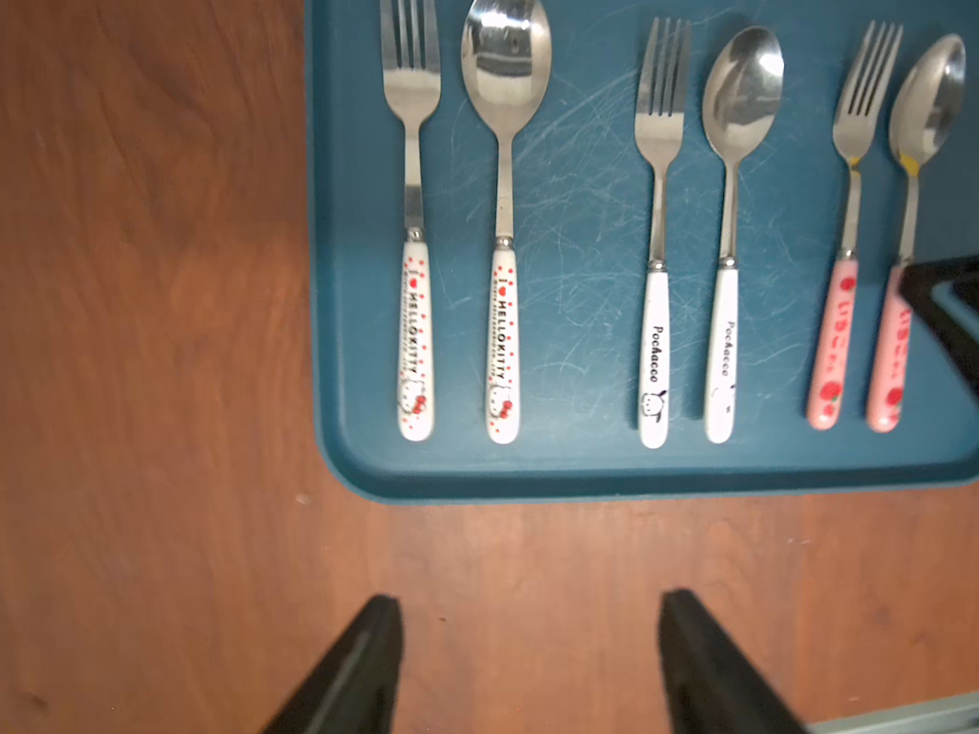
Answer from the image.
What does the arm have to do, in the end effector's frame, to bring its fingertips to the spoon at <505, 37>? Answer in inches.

left: 0.5 inches, then up: 4.0 inches, then forward: 5.8 inches

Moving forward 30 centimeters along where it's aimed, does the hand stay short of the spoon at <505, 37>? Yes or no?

no

